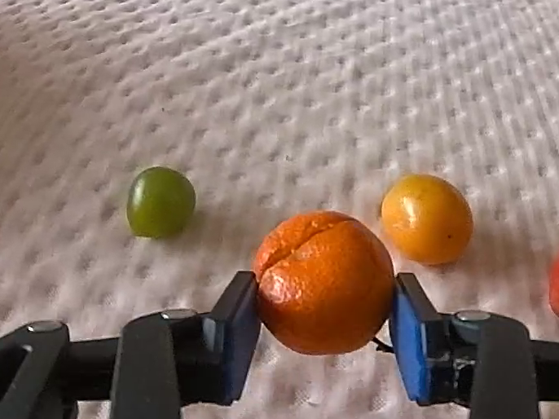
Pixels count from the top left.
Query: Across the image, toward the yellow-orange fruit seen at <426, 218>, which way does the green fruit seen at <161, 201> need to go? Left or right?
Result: right
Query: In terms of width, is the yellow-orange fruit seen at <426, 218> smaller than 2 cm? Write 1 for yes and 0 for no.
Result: 0
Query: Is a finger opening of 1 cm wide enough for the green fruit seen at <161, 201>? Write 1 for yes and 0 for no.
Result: 0
